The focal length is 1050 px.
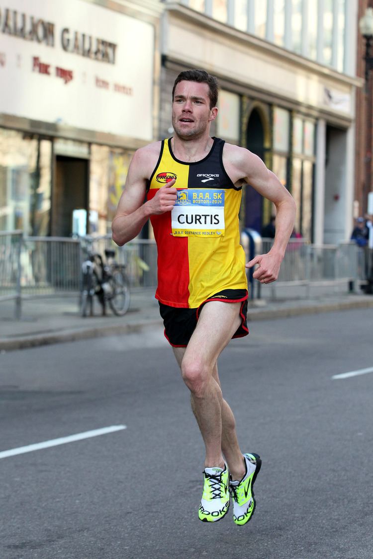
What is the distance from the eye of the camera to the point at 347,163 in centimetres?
3675

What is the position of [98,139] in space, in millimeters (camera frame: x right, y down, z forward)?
(-1894, -3009, 22469)

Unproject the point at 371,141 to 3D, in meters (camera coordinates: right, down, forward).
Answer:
(7.02, -5.22, 39.69)

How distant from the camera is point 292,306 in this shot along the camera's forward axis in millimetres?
19703

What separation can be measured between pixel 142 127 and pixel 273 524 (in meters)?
19.8

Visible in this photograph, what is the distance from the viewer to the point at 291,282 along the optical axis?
2150 cm

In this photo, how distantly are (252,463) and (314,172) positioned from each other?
2974 cm

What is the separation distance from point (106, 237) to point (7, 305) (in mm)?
2030

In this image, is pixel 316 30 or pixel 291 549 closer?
pixel 291 549

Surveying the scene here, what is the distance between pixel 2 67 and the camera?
19344 millimetres

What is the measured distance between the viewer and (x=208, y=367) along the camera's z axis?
4652 mm

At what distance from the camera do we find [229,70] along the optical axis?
2798 centimetres

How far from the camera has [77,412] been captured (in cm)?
839

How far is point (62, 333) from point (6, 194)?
6607 mm

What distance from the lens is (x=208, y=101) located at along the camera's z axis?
4828 millimetres

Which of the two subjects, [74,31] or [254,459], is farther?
[74,31]

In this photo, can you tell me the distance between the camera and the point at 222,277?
4793 millimetres

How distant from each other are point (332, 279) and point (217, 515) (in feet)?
61.7

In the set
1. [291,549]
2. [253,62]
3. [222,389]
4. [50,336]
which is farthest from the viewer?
[253,62]

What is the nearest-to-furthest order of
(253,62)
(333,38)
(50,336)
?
(50,336)
(253,62)
(333,38)

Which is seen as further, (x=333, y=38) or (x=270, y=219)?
(x=333, y=38)

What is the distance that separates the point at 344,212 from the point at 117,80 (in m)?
15.2

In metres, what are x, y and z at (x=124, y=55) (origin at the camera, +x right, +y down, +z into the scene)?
(-1.38, -4.99, 23.34)
